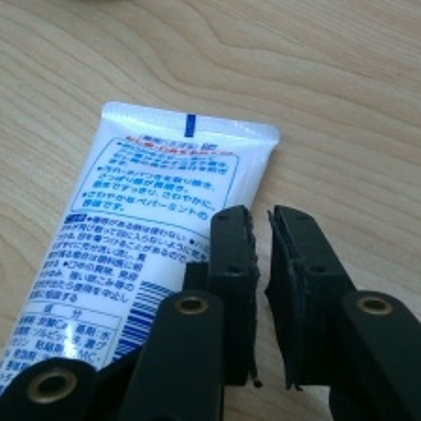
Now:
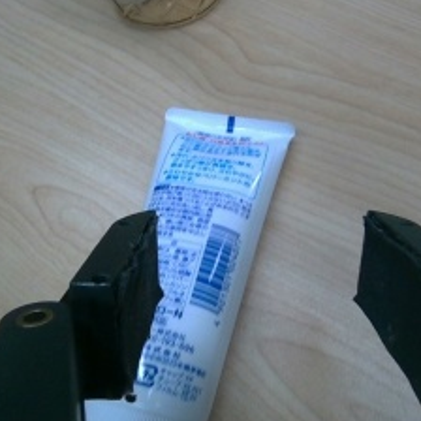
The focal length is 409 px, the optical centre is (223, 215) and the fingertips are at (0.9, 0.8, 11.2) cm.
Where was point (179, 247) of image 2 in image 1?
[84, 321]
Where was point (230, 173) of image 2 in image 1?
[178, 199]
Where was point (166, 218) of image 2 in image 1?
[71, 271]
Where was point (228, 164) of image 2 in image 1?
[177, 184]
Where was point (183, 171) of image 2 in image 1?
[109, 195]
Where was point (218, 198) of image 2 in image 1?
[157, 238]
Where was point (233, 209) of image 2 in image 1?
[179, 256]
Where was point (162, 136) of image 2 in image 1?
[93, 140]
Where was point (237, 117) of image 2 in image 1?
[200, 116]
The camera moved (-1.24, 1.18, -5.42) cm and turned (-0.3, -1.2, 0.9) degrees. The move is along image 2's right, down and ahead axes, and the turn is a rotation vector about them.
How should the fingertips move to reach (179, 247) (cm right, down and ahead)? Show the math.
Match in image 1: (84, 321)
Lens distortion: small
Corrected for the turn = (84, 321) rotated by (0.3, 1.2, -0.9) degrees = (95, 320)
Parallax in x = 95 - 179 = -84 px
Pixels from centre = 95 - 223 = -128 px
Depth = (focal length * move right - pixels from centre * move ahead) / parallax = (409 * (-1.24) - (-128) * (-5.42)) / (-84) = (-507.16 - 693.76) / (-84) = -1200.92 / (-84) = 14.3 cm
Right of the camera = (x - centre x) * depth / focal length = (179 - 223) * 14.3 / 409 = -1.5 cm
Down from the camera = (y - centre y) * depth / focal length = (247 - 215) * 14.3 / 409 = 1.1 cm
From the fingertips = (right, down, depth) - fingertips = (-1.5, 1.1, 14.3) - (0.9, 0.8, 11.2) = (-2.4, 0.3, 3.1) cm
Between the fingers? no
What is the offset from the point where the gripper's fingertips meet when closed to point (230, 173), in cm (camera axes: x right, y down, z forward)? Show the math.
Match in image 1: (178, 199)
Lens distortion: small
Corrected for the turn = (178, 199) rotated by (0.3, 1.2, -0.9) degrees = (186, 198)
Parallax in x = 186 - 230 = -44 px
Pixels from centre = 186 - 223 = -37 px
Depth = (focal length * move right - pixels from centre * move ahead) / parallax = (409 * (-1.24) - (-37) * (-5.42)) / (-44) = (-507.16 - 200.54) / (-44) = -707.7 / (-44) = 16.1 cm
Right of the camera = (x - centre x) * depth / focal length = (230 - 223) * 16.1 / 409 = 0.3 cm
Down from the camera = (y - centre y) * depth / focal length = (173 - 215) * 16.1 / 409 = -1.7 cm
From the fingertips = (right, down, depth) - fingertips = (0.3, -1.7, 16.1) - (0.9, 0.8, 11.2) = (-0.6, -2.5, 4.9) cm
Between the fingers? no
